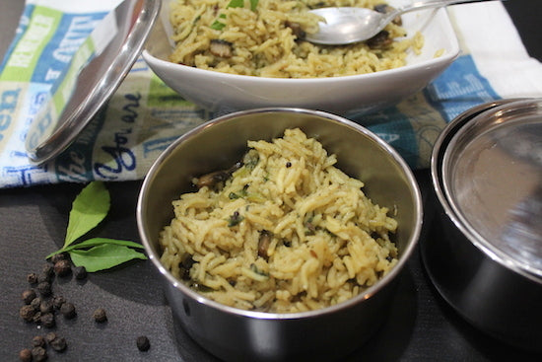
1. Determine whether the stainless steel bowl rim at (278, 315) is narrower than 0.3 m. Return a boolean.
true
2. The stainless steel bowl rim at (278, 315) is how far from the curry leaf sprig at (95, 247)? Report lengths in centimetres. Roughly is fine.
12 cm
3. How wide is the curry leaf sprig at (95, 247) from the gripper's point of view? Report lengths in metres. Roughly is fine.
0.04 m
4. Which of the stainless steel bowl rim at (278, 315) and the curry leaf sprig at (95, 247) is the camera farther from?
the curry leaf sprig
